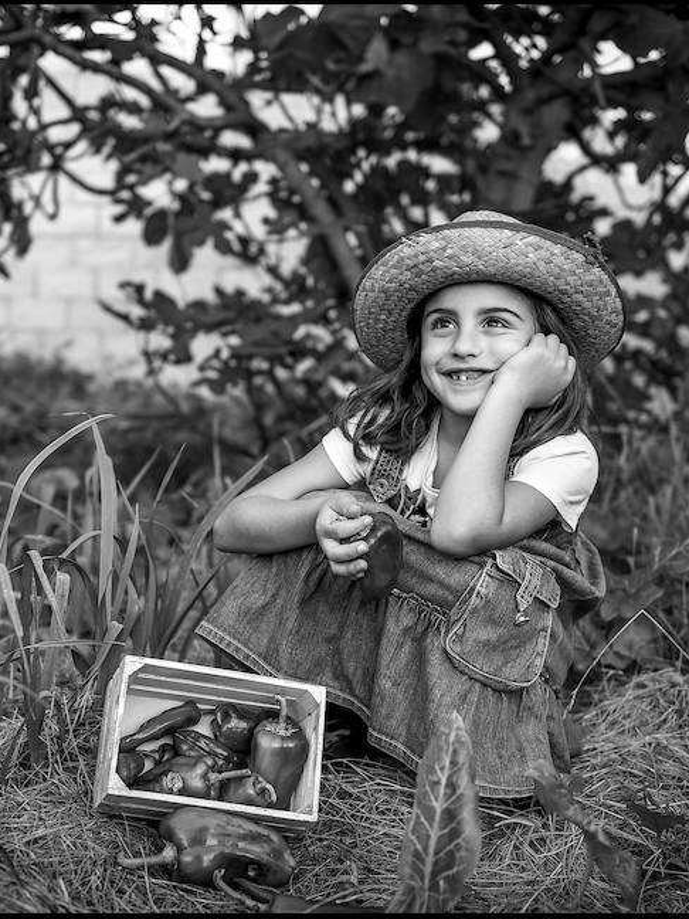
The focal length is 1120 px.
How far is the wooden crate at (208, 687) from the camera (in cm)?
165.1
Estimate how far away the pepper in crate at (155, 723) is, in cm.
167.6
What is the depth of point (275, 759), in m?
1.634
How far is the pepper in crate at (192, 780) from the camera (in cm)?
160.4
